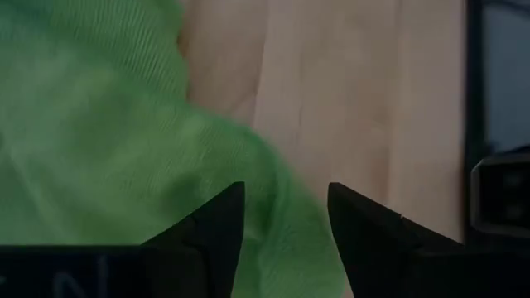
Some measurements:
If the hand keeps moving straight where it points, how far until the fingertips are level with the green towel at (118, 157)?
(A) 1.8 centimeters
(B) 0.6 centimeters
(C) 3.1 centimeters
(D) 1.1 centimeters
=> C
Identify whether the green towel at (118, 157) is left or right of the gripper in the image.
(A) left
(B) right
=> A
